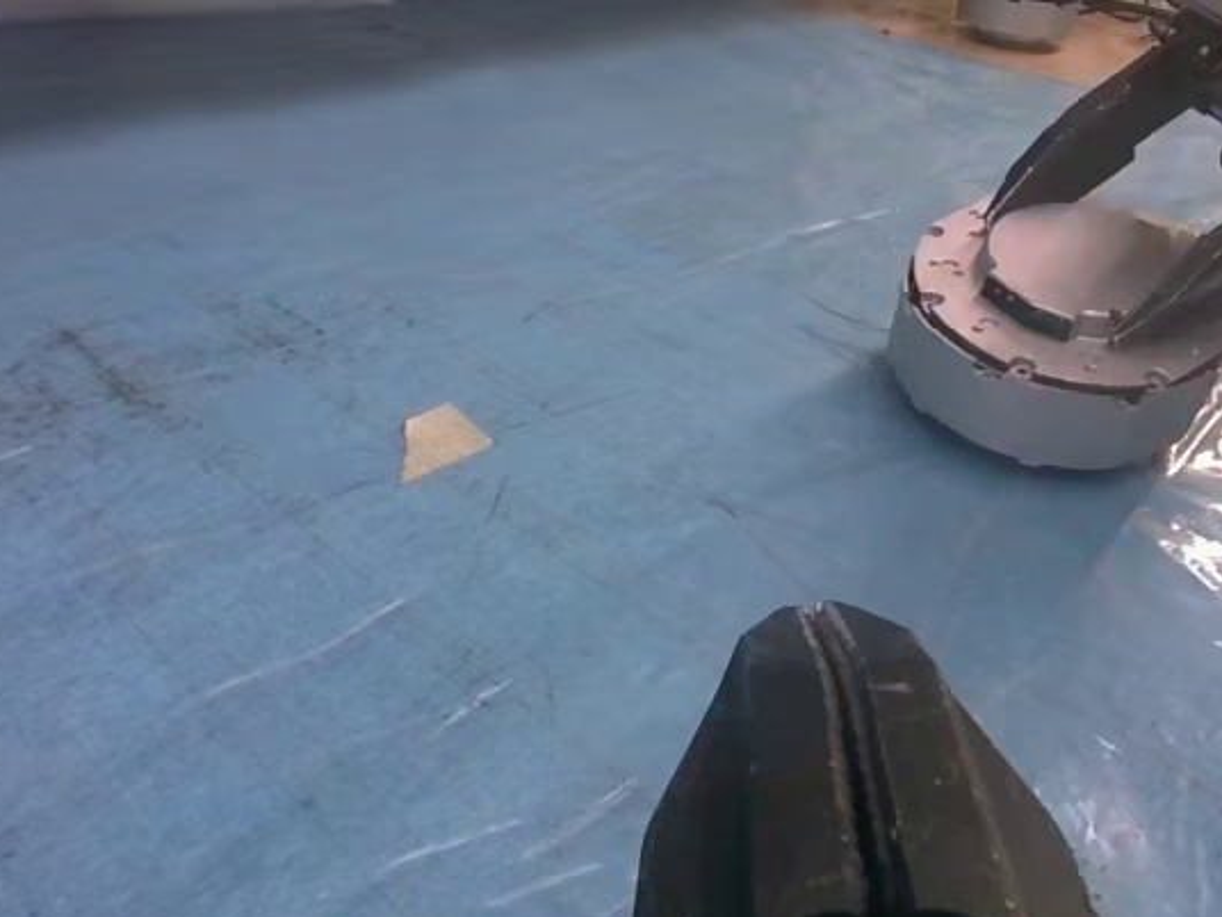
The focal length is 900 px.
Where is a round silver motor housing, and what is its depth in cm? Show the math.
Location: (999, 352)
Edge pixels: (903, 286), (1216, 380)
Apparent size = sqrt((1216 - 903)^2 + (380 - 286)^2) = 327 px
Physical size ≈ 8.7 cm
Depth = focal length * physical size / apparent size = 900 * 8.7 / 327 = 23.9 cm
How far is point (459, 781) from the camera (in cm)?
15.8
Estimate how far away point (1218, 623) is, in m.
0.213
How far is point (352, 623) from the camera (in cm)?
18.4
